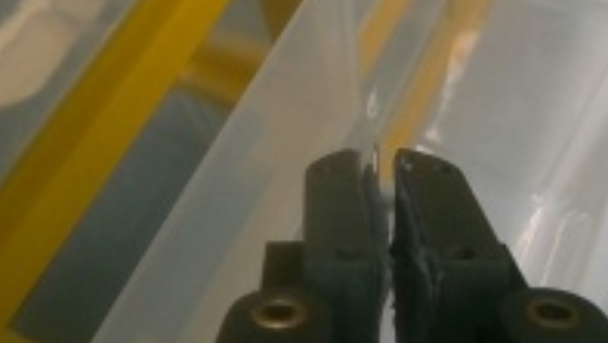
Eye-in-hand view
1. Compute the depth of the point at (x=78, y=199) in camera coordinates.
Approx. 110 mm.
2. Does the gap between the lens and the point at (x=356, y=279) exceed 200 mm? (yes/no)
No.
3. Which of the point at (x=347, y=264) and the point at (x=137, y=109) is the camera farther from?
The point at (x=137, y=109).
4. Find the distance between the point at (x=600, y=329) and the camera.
Approx. 68 mm.
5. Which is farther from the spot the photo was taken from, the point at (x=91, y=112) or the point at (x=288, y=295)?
The point at (x=91, y=112).
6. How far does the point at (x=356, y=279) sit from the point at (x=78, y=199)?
Approx. 53 mm.
